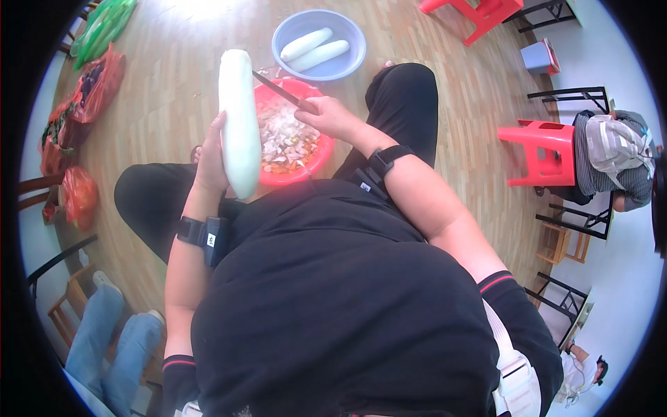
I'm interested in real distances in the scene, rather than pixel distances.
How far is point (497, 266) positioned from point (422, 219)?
0.413 ft

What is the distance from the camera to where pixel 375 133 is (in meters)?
0.305

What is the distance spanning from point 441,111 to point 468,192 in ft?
1.343

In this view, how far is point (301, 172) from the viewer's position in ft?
2.123

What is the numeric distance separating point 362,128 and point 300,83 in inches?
15.68

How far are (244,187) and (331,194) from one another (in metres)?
0.133

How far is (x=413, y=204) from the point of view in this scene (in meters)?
0.287

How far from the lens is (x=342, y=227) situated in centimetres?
22.5

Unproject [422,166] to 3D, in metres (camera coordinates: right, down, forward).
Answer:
(0.110, -0.053, 0.285)

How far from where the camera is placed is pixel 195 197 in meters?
0.252

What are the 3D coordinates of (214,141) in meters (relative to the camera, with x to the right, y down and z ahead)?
(-0.179, -0.086, 0.245)

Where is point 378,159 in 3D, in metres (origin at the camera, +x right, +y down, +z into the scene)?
(0.047, -0.063, 0.297)

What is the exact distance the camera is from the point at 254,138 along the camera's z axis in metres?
0.283

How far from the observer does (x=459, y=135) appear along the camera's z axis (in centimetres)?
85.6

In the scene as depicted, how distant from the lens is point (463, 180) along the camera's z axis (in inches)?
35.38

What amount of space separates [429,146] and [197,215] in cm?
40.0

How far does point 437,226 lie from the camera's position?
0.899ft
